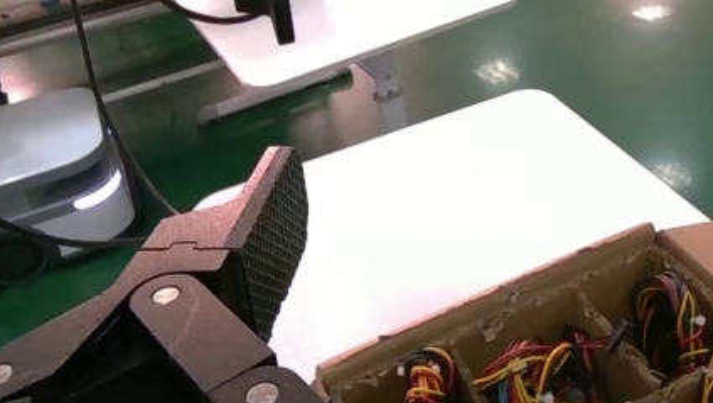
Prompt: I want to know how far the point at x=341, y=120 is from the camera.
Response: ~2.29 meters.

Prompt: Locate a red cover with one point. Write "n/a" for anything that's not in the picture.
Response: n/a

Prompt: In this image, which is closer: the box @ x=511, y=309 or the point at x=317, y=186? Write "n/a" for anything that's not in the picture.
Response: The box @ x=511, y=309.

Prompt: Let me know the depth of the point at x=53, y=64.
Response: ~2.83 meters.

